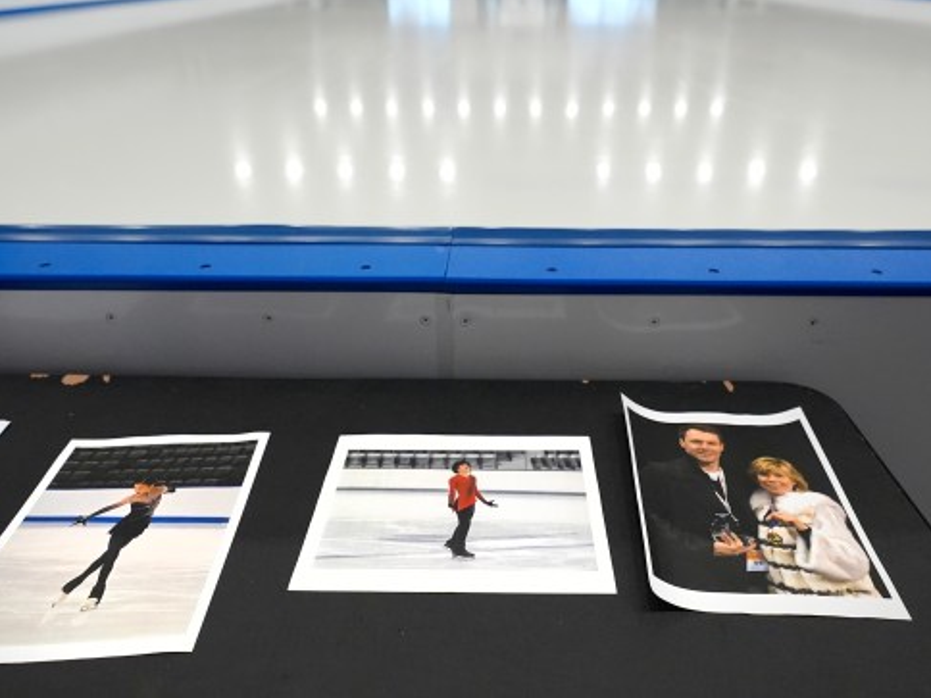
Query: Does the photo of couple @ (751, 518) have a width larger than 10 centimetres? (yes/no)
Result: Yes
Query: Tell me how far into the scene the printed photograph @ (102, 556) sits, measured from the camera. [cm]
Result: Approximately 67.4 centimetres
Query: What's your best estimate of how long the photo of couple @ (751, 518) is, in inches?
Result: Approximately 11.5 inches
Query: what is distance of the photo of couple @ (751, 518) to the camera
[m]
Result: Approximately 0.692 metres
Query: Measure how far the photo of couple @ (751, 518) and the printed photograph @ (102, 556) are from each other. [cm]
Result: Approximately 55.7 centimetres
